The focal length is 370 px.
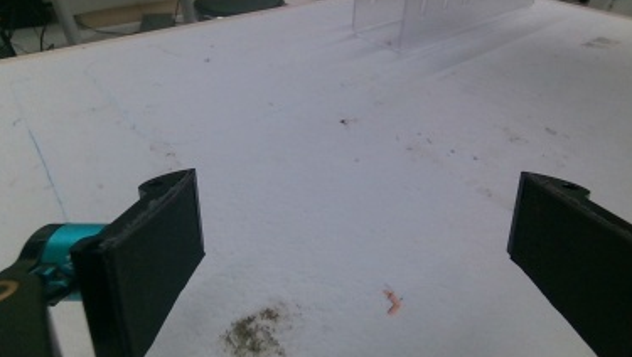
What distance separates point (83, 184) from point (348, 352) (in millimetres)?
165

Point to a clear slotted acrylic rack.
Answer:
[445,0]

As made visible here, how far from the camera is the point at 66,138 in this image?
0.760 ft

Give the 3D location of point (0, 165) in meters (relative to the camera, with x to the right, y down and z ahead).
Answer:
(-0.181, -0.007, 0.210)

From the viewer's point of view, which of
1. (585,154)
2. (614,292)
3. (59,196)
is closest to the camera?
(614,292)

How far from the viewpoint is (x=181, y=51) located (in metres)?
0.345

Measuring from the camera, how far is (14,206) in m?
0.186

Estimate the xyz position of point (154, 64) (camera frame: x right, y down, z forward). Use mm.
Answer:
(-142, -100, 320)

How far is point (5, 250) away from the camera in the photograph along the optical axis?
6.53 inches

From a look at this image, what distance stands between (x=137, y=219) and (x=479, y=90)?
297mm

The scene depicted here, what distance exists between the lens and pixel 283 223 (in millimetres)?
182

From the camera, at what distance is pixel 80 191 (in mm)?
196

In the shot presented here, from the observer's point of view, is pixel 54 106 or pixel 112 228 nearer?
pixel 112 228

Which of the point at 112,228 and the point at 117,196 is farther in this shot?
the point at 117,196

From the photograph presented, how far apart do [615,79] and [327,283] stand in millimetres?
345

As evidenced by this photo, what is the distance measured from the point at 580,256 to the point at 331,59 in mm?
297

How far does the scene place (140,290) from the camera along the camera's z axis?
0.223 ft

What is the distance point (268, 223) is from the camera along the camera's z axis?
18.2 centimetres
